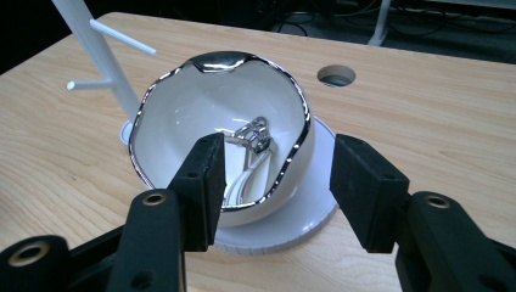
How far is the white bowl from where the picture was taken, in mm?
around 241 millimeters
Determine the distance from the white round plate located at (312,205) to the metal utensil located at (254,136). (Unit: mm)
around 78 millimeters
